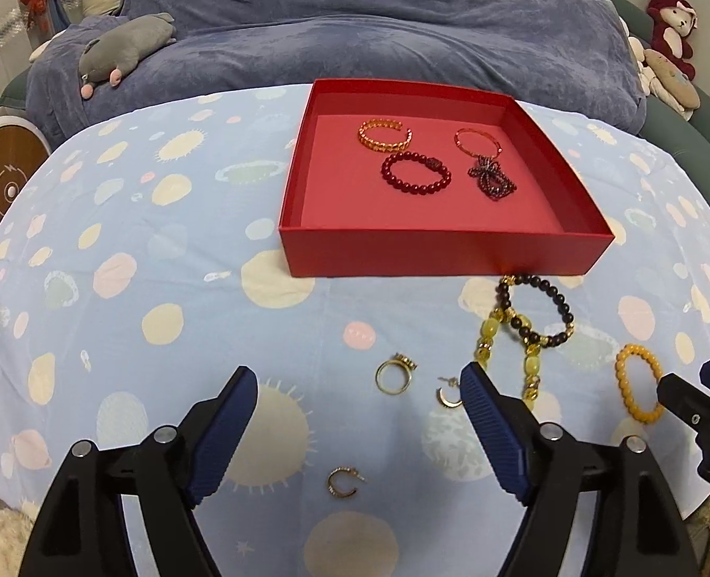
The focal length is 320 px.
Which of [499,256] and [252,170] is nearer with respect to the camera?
[499,256]

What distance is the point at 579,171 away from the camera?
31.1cm

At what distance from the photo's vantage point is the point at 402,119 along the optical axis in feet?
1.13

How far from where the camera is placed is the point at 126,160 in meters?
0.32

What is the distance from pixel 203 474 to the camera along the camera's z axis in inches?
2.66

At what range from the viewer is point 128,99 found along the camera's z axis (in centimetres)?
67.3

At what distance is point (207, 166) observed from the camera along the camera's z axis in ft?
0.97

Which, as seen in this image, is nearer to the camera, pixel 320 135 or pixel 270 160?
pixel 270 160

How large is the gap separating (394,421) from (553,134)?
433 millimetres

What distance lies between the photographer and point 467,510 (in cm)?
14.0

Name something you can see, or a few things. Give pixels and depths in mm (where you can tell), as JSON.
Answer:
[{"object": "gold cuff", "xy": [385, 134], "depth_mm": 323}, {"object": "gold ring", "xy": [394, 375]}, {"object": "thin red bangle", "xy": [477, 142]}, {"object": "grey plush toy", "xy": [125, 49], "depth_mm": 617}, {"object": "blue throw", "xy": [383, 22], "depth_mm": 778}, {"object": "dark red bead bracelet", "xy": [415, 175]}]

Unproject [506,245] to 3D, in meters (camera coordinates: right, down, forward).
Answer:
(0.099, -0.027, 0.193)

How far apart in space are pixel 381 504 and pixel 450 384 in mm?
81

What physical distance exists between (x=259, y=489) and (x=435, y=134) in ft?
1.20

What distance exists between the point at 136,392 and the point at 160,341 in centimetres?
4.0

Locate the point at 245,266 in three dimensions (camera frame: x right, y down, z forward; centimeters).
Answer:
(-8.0, -1.6, 22.6)

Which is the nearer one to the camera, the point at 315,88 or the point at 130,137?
the point at 315,88

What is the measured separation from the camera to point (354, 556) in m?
0.13
